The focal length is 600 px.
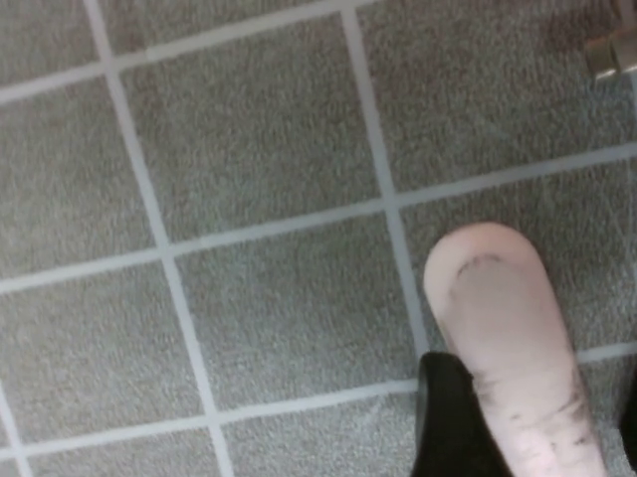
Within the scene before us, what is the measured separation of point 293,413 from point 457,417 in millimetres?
66

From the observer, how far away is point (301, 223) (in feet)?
0.448

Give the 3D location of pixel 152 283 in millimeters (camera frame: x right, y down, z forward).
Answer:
(-39, 9, 143)

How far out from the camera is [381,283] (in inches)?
5.40

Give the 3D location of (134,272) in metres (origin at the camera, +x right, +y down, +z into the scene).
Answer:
(-0.043, 0.006, 0.143)

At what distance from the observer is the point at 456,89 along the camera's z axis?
128mm

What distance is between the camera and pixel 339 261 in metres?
0.137

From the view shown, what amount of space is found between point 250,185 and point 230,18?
36 mm

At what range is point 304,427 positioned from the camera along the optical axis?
145 mm

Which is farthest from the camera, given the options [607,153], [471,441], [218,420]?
[218,420]

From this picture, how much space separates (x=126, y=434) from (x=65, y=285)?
0.040m

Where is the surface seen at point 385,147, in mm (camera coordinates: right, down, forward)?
(15, -22, 132)

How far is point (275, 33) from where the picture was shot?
0.429 ft

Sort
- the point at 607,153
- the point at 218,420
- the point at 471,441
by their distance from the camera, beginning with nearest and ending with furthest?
the point at 471,441
the point at 607,153
the point at 218,420

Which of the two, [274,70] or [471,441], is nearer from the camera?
[471,441]

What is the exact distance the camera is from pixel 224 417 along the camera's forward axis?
5.79 inches

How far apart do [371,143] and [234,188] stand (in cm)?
3.3

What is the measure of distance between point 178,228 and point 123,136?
24 millimetres

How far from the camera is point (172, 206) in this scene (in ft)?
0.458

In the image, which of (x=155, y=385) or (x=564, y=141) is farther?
(x=155, y=385)

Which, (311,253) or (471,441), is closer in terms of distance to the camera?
(471,441)

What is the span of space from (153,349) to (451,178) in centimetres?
8.1

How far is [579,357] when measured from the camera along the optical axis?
13.5cm
